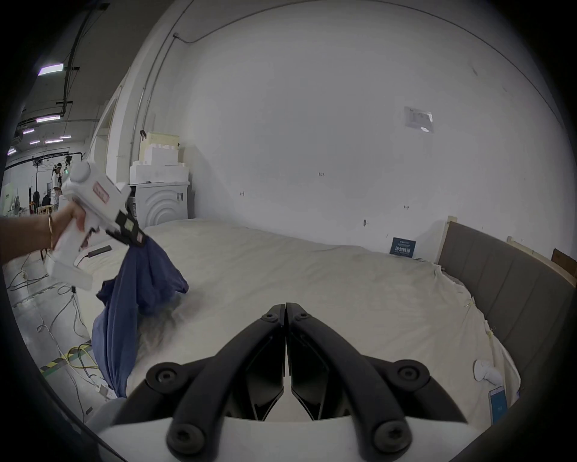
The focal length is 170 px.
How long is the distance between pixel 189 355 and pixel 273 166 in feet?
4.036

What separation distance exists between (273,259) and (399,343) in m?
0.619

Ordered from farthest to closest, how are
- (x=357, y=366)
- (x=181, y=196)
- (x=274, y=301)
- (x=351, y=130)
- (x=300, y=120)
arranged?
(x=181, y=196) > (x=300, y=120) > (x=351, y=130) > (x=274, y=301) > (x=357, y=366)

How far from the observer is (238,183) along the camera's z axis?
1365 millimetres

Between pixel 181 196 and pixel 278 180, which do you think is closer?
pixel 278 180

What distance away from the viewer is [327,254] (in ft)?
3.032

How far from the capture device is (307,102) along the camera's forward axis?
3.360ft

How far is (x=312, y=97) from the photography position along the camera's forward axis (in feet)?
3.286

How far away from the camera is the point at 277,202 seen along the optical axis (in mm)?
1275

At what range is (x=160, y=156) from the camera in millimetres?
1102

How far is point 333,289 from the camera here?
1.937ft

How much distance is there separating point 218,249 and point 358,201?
91.2 cm

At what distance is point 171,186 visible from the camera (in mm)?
1258

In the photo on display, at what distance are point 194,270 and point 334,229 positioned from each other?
0.908 m

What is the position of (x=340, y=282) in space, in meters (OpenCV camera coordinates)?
(0.207, 0.201, 0.639)

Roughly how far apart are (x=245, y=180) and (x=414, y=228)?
1337mm

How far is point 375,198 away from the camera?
102.4 cm

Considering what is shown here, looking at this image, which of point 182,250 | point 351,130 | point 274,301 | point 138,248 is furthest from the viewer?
point 351,130

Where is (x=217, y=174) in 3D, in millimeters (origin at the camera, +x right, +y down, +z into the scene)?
(-652, -525, 1429)

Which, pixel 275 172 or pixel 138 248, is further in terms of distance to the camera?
pixel 275 172

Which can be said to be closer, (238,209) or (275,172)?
(275,172)

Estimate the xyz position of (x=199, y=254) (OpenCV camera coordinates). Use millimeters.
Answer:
(-429, 111, 748)

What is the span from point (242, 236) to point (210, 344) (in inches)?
31.86
